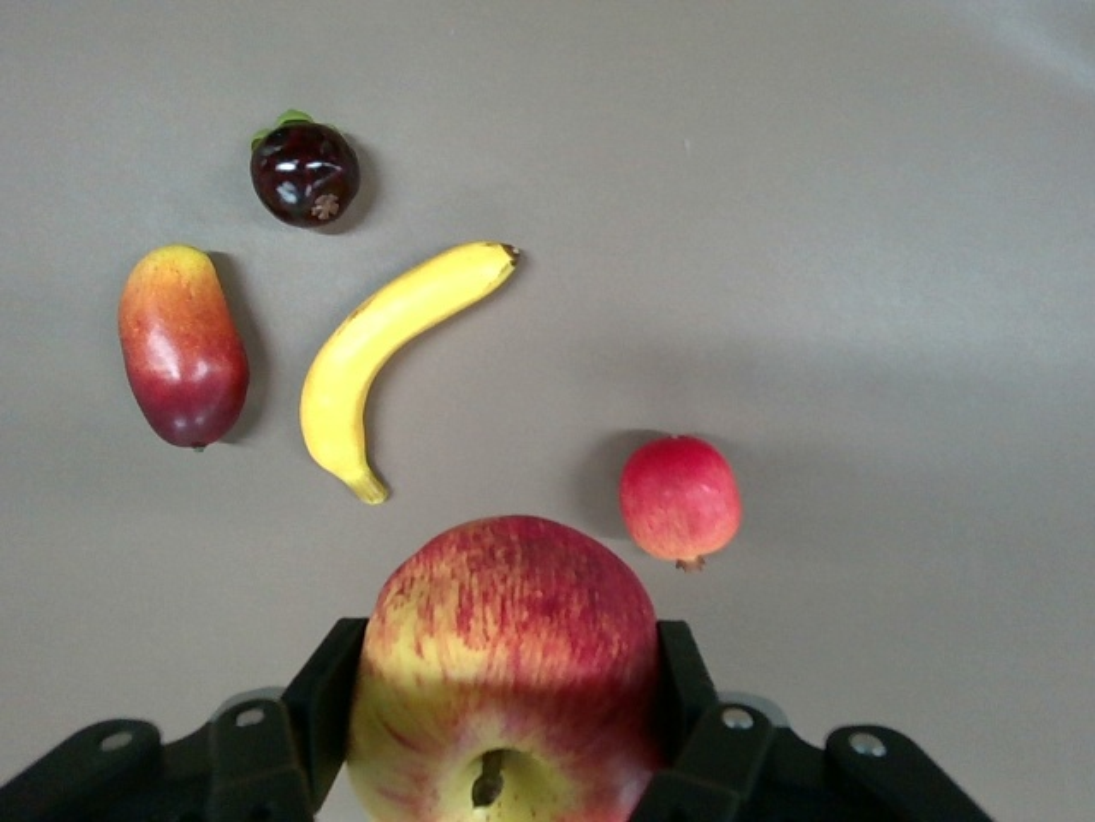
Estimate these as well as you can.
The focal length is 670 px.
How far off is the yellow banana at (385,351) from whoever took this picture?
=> About 40.7 cm from the camera.
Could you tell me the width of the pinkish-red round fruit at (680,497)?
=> The pinkish-red round fruit at (680,497): about 7.1 cm.
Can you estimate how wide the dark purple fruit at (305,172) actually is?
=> 5.9 cm, roughly.
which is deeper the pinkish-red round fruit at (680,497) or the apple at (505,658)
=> My answer is the pinkish-red round fruit.
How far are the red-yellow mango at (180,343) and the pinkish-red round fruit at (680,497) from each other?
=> Estimated: 30.5 cm.
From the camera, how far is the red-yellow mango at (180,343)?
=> The red-yellow mango at (180,343) sits about 38.2 cm away.
